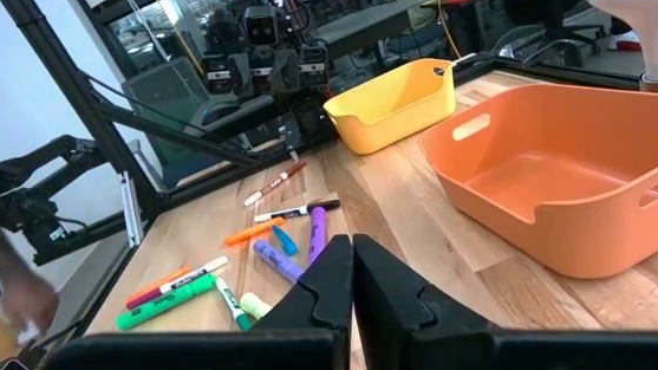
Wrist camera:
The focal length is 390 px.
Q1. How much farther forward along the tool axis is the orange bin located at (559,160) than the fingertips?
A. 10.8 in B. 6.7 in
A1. A

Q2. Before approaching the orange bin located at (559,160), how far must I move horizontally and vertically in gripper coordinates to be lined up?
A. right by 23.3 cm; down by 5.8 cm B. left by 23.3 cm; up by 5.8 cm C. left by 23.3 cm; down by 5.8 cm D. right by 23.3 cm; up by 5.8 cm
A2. A

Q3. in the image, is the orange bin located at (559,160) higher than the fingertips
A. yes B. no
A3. A

